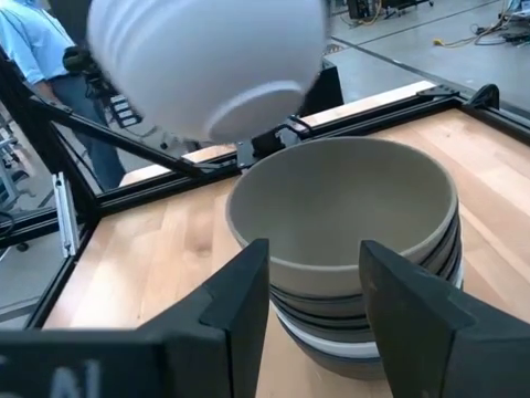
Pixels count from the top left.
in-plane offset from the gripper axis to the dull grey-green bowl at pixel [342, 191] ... 1.5 in to the right and 2.0 in down.
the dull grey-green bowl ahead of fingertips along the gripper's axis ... 7.9 in.
